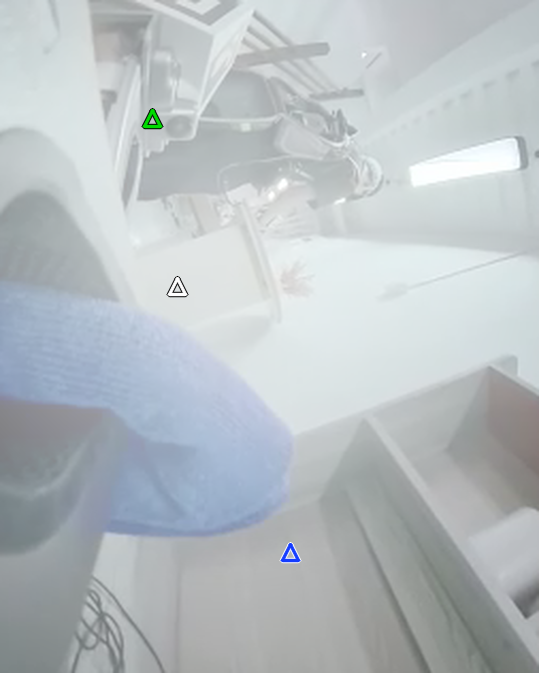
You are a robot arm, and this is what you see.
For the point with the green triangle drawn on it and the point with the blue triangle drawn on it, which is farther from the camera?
The point with the blue triangle drawn on it.
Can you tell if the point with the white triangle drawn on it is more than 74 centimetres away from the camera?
Yep.
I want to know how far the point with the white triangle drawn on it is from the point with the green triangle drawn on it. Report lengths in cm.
94.0 centimetres.
